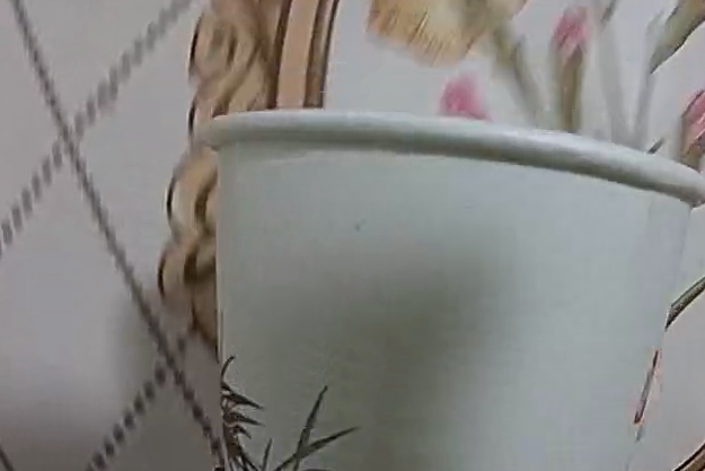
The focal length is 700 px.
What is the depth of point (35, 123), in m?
0.162
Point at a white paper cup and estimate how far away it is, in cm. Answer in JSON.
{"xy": [443, 299], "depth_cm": 6.9}
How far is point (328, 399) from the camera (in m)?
0.074
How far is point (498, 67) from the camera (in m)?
0.175
